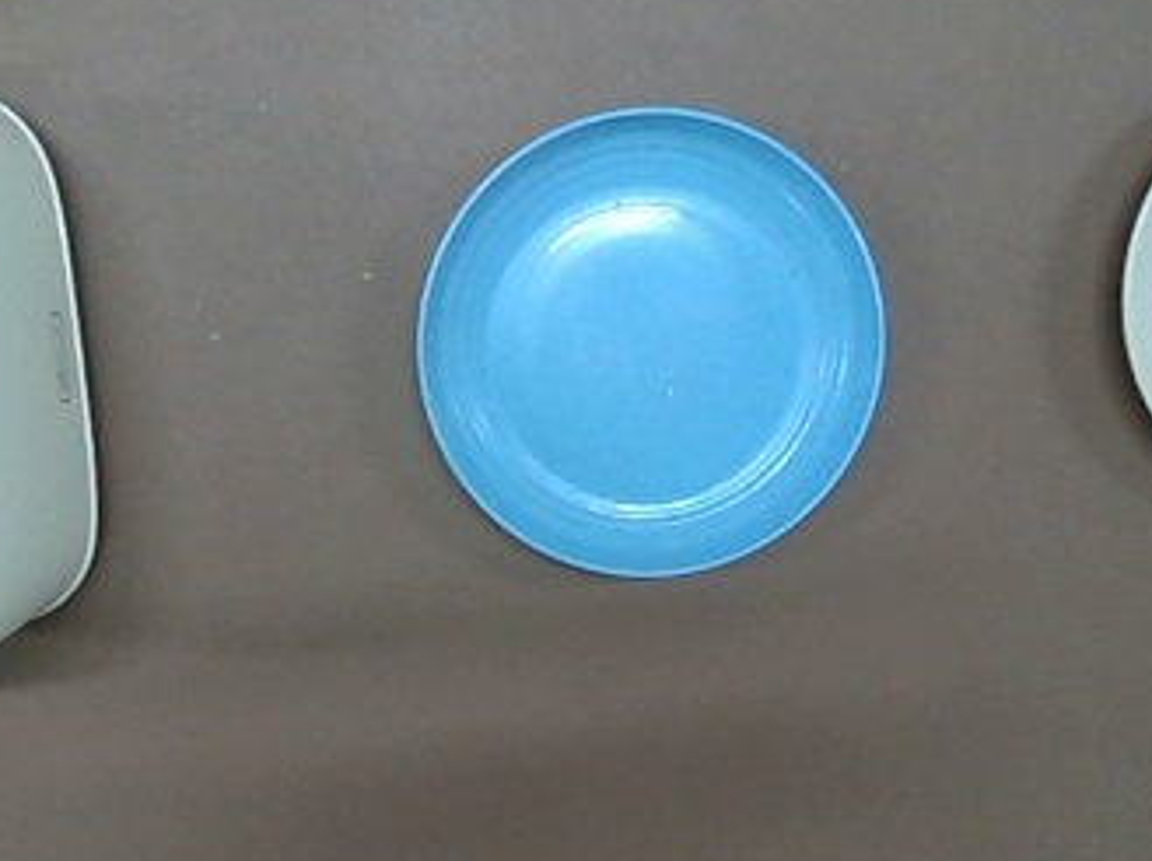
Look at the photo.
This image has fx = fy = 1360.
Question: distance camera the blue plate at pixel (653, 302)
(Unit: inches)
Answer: 23.3

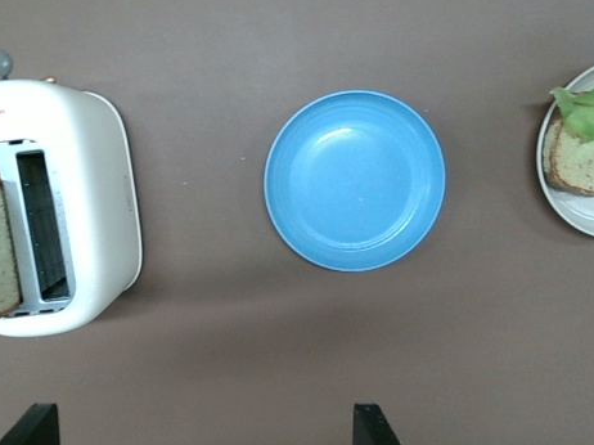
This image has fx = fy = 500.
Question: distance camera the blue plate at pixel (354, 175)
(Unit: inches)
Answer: 22.2

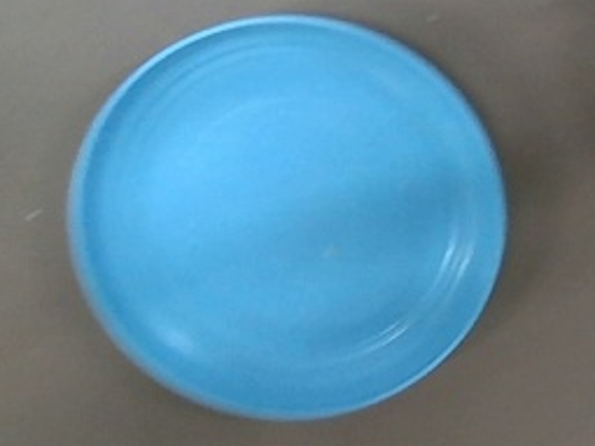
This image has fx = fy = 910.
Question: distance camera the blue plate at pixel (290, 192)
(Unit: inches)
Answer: 17.2

